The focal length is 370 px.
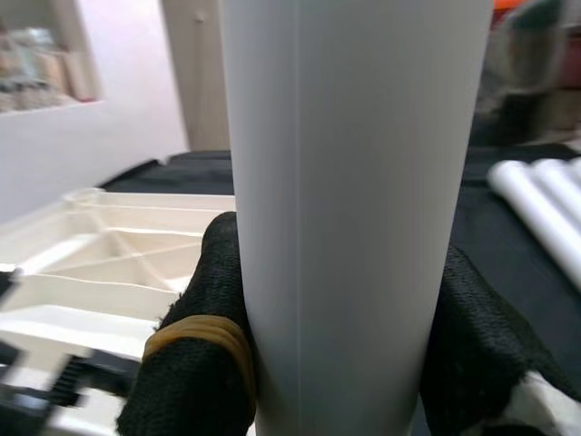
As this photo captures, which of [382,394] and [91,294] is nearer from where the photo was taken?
[382,394]

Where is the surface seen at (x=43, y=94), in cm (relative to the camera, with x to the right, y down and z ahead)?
(-72.6, -34.8, 106.4)

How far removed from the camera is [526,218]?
0.453 meters

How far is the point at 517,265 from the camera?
0.389m

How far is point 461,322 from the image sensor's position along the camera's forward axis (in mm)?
59

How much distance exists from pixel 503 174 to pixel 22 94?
1189 millimetres

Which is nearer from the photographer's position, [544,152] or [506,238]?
[506,238]

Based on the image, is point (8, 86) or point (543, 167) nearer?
point (543, 167)

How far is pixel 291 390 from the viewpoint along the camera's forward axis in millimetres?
61

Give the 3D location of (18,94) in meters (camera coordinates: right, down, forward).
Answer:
(-0.750, -0.330, 1.002)

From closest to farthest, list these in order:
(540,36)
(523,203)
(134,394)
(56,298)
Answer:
(134,394) → (56,298) → (523,203) → (540,36)

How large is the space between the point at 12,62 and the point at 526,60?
1.255m

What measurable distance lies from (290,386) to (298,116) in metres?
0.043

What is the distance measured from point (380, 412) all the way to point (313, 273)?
0.030 metres

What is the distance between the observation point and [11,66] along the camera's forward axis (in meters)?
0.968

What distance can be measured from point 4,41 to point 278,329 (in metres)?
1.239

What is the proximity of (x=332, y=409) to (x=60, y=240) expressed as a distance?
541mm

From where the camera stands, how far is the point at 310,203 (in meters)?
0.055

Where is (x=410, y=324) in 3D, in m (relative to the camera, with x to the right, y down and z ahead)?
(0.019, 0.017, 0.058)

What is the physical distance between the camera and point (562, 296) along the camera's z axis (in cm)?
33.6

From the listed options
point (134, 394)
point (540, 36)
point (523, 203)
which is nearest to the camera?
point (134, 394)

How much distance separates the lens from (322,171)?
0.055 meters

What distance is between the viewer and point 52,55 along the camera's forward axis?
1050 millimetres
